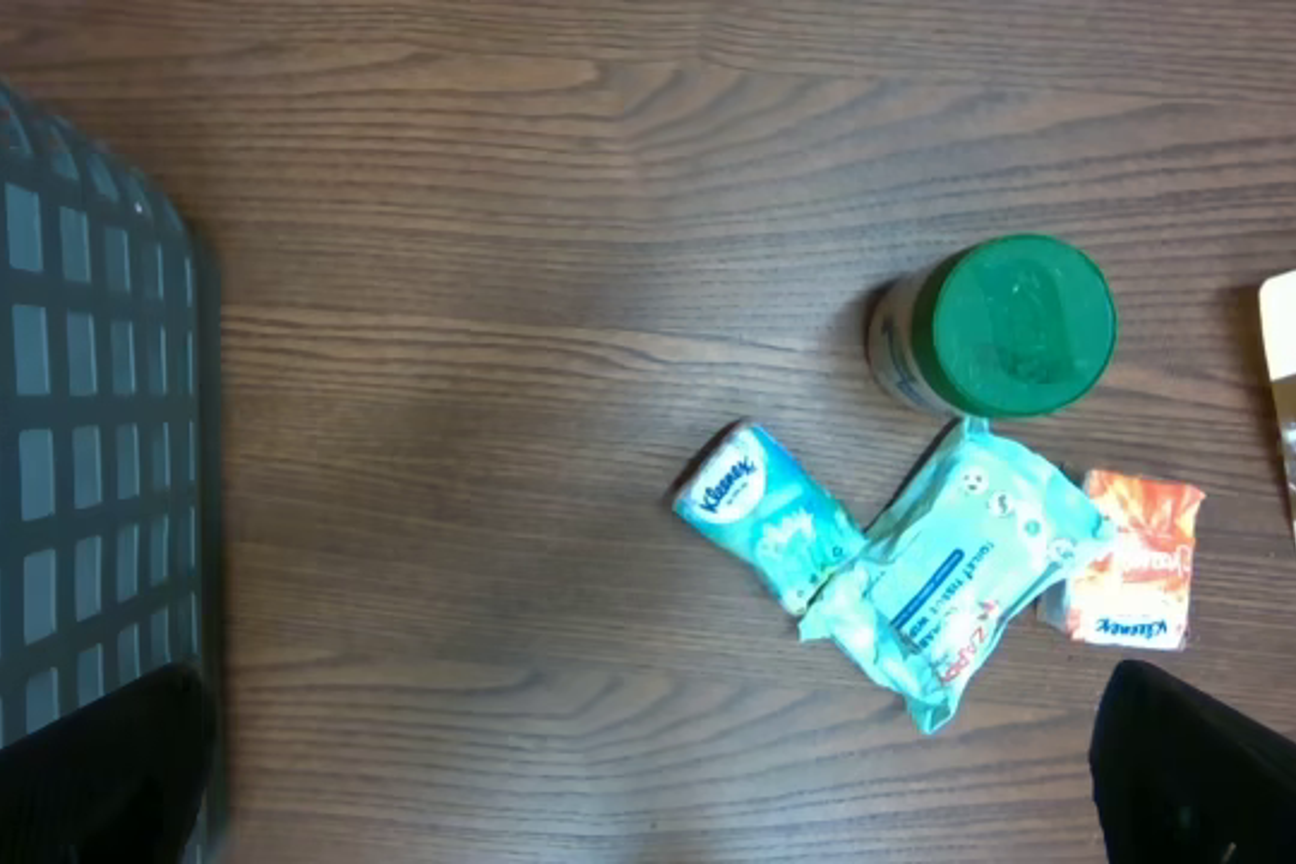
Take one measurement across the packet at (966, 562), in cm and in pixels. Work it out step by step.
Actual size ≈ 11.9 cm
Edges: (872, 676), (1049, 464)
Size in pixels = √((1049 − 872)² + (676 − 464)²) = 276 px
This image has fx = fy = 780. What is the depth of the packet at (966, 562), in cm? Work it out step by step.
Depth = focal length × actual size / size in pixels = 780 × 11.9 / 276 = 33.6 cm
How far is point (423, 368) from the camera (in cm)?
36.5
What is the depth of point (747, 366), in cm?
36.0
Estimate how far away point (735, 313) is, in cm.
35.9
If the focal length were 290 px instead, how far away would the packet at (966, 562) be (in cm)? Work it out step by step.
Depth = focal length × actual size / size in pixels = 290 × 11.9 / 276 = 12.5 cm
